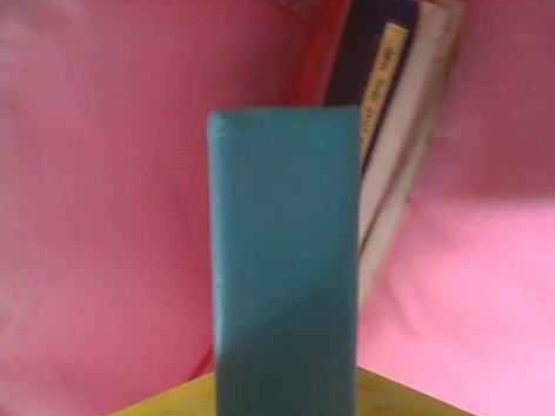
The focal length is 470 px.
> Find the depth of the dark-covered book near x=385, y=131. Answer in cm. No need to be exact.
24 cm
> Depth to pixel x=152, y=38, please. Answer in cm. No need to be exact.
22 cm
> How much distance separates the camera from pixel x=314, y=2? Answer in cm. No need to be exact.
30 cm
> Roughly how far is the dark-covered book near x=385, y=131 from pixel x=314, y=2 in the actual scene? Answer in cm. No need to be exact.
12 cm
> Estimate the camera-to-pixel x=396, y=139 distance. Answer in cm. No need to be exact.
23 cm
